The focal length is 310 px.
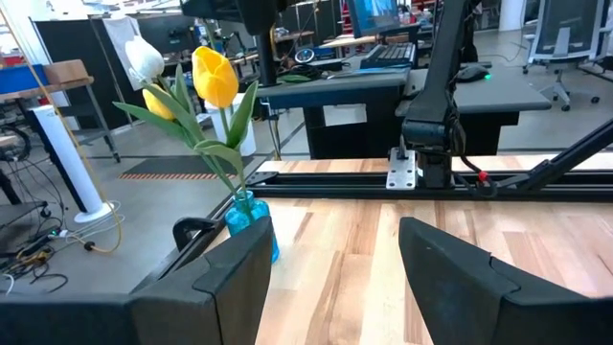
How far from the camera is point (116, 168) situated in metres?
3.530

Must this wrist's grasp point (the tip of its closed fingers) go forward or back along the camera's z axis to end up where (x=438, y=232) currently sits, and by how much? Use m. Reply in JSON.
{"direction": "back", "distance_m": 0.019}

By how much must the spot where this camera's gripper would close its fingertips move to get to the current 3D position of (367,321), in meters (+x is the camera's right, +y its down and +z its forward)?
(0.054, 0.143, 0.234)

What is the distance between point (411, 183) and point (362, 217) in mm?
113

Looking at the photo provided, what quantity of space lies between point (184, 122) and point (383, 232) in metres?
0.324

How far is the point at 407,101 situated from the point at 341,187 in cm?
37.7

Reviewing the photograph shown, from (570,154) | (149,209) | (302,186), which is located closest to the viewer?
(570,154)

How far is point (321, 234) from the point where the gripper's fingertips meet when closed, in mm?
397

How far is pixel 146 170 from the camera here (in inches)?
130.79

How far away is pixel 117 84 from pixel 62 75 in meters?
1.235

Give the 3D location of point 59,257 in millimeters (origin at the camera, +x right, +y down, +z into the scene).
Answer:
(-1688, 554, 2076)

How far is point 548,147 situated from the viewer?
2380mm

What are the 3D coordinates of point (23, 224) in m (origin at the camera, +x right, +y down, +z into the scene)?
(-2.386, 0.412, 2.563)

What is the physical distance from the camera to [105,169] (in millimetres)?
3552

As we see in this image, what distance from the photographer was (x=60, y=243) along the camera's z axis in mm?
2226

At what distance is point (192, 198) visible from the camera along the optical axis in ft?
8.417

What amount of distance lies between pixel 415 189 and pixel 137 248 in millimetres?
2046

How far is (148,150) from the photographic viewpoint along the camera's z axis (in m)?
3.930

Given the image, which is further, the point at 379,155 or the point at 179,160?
the point at 179,160

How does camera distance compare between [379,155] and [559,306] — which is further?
[379,155]

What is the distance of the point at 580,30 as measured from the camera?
2.834m

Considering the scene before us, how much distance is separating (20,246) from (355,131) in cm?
257.4

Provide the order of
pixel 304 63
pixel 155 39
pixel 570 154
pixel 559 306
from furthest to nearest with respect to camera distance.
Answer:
pixel 155 39, pixel 304 63, pixel 570 154, pixel 559 306

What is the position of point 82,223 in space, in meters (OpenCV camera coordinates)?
(-1.816, 0.388, 2.464)

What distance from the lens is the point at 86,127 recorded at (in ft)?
12.503

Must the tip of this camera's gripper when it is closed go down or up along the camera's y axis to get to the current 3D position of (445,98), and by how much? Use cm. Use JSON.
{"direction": "up", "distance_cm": 13.7}
